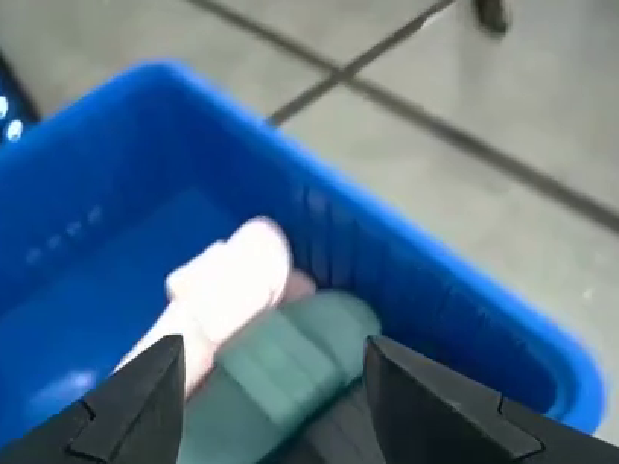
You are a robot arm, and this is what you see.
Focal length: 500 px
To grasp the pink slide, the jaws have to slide left.
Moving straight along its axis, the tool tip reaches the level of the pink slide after 14.3 inches.
